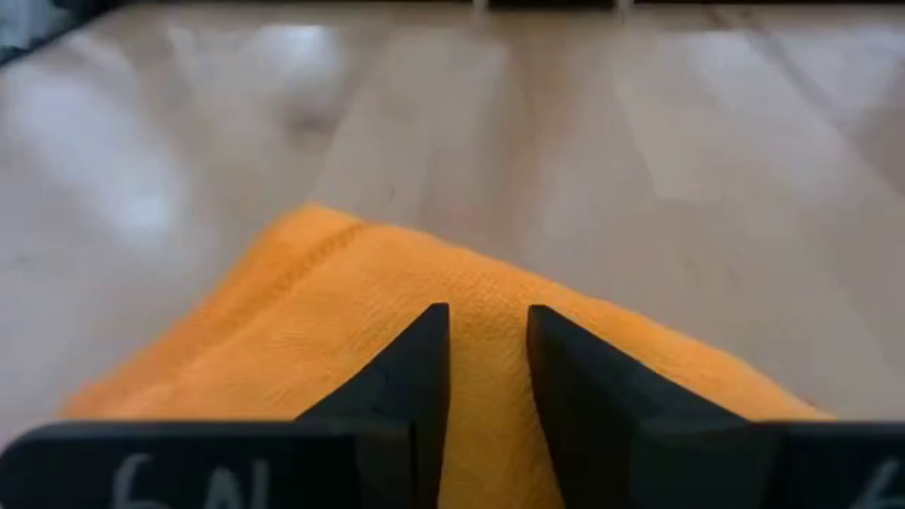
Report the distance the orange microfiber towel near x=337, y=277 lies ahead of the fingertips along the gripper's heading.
1.1 inches

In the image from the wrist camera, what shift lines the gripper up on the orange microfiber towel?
1.7 inches to the left, then 0.1 inches up

